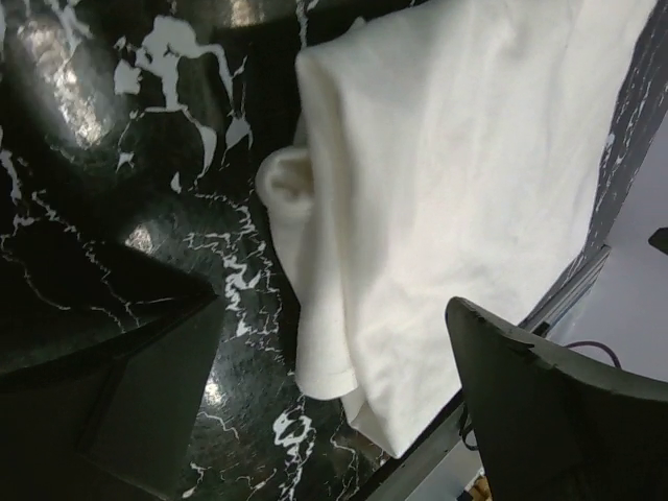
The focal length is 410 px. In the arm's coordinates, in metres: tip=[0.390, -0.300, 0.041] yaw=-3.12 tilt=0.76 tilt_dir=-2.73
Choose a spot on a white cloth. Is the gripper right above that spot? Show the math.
White cloth: at (442, 183)
Where the gripper would land: (308, 290)
Offset right in the image ≈ 0.061 m
Offset up in the image ≈ 0.031 m
Image right, in the arm's axes = (cos(yaw), sin(yaw)) = (cos(-3.12), sin(-3.12)) = (-1.000, -0.022)
Image up, in the arm's axes = (-sin(yaw), cos(yaw)) = (0.022, -1.000)
Move = offset right * image right + offset up * image up = 0.061 * (-1.000, -0.022) + 0.031 * (0.022, -1.000) = (-0.060, -0.032) m
Target = tip + move = (0.390, -0.300) + (-0.060, -0.032) = (0.330, -0.332) m
Distance to move = sqrt((-0.060)^2 + (-0.032)^2) = 0.068 m
Lined up (within 0.02 m)? 0.068 >= 0.02, so no
